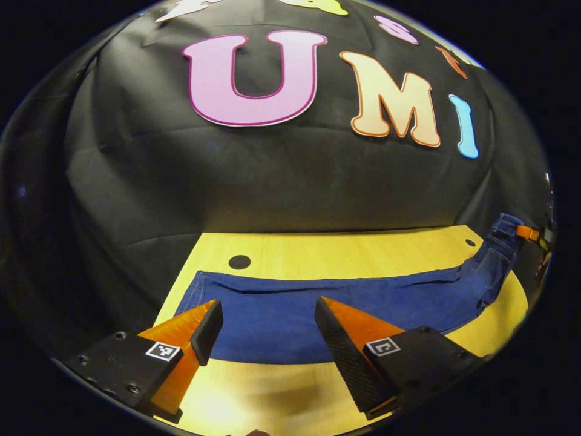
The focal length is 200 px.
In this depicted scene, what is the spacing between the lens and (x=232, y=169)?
0.426 metres

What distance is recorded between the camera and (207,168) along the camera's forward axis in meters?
0.418

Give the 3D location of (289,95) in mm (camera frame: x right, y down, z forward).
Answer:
(7, -287, 329)

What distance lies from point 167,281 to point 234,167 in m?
0.539

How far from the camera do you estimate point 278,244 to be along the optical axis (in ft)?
1.705

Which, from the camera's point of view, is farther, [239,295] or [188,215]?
[188,215]

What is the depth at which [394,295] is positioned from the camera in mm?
342

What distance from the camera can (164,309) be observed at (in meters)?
0.289

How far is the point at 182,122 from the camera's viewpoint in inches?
13.38

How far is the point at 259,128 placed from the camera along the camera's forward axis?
1.218ft

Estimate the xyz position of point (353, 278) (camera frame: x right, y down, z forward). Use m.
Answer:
(0.142, 0.149, 0.391)

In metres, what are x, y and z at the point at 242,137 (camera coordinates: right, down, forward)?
(-0.099, -0.202, 0.381)

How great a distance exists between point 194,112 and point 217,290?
1.458ft

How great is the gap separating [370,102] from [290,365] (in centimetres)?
61.4

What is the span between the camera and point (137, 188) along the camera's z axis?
0.403 m

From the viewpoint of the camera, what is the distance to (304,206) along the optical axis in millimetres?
501

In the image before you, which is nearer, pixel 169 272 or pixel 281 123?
pixel 281 123

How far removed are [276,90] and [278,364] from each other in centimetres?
56.5

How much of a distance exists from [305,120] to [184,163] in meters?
0.304

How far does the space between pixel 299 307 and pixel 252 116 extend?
0.443 metres

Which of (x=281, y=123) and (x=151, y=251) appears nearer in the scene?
(x=281, y=123)
